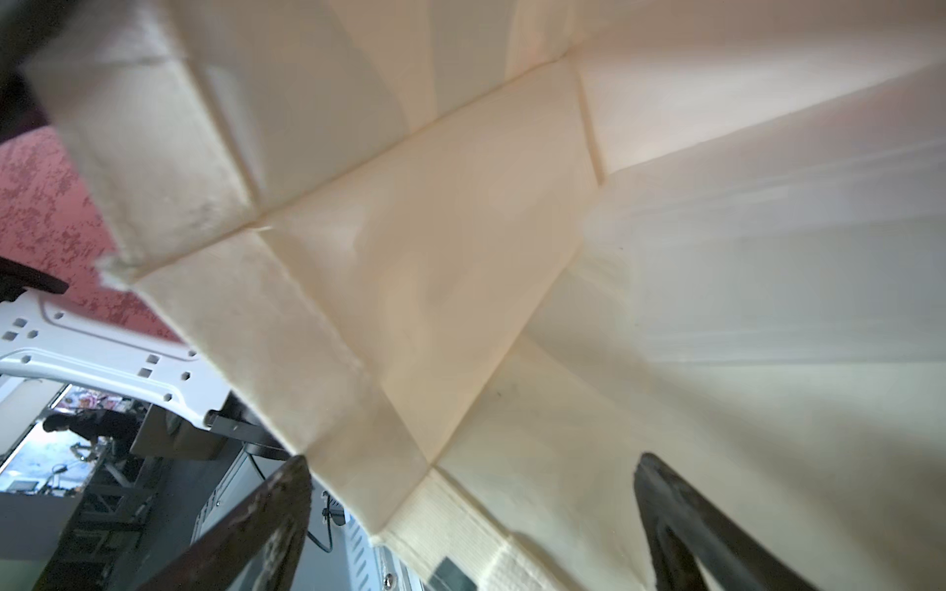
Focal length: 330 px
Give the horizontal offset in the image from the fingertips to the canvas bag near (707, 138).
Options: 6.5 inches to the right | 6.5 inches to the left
6.5 inches to the right
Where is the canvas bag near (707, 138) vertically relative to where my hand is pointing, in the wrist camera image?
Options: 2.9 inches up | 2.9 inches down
2.9 inches up
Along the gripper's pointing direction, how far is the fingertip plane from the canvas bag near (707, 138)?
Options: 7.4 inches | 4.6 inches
7.4 inches
